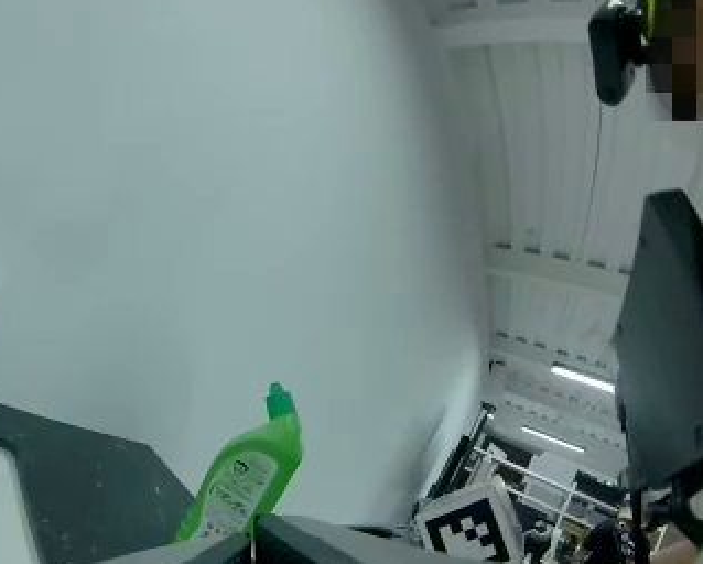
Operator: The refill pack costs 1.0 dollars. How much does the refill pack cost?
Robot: The refill pack costs 1.0 dollars.
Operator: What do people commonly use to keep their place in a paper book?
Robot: A bookmark
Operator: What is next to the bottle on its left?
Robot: A dark, flat surface
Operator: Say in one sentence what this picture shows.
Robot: A tilted view from a gripper shows a green bottle with an angled neck in front of a plain pale wall, with a large indoor space behind.
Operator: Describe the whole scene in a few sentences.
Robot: A pale, plain wall fills most of the view, with a green bottle and a dark surface near the bottom. On the right, a white ribbed ceiling with strip lights stretches over a cluttered room. A black-and-white square marker and some dark equipment are also visible on that side.
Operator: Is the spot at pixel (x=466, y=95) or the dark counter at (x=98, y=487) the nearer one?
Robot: Depth-wise, of the spot at pixel (x=466, y=95) and the dark counter at (x=98, y=487), the nearer is the dark counter at (x=98, y=487).
